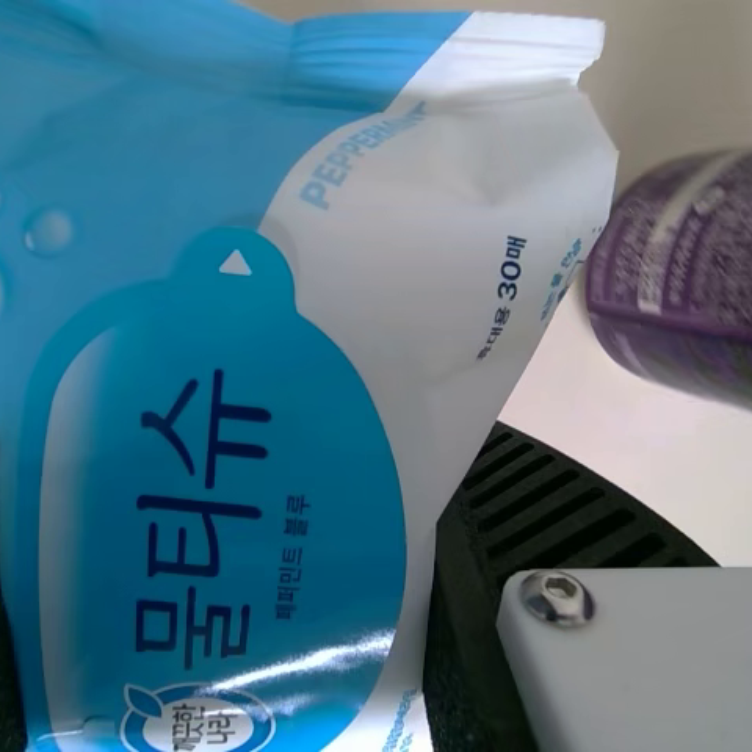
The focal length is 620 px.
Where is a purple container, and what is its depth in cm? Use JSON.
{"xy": [705, 274], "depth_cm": 11.4}
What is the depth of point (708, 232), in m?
0.12
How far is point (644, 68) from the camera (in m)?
0.14
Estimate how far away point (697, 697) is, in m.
0.05
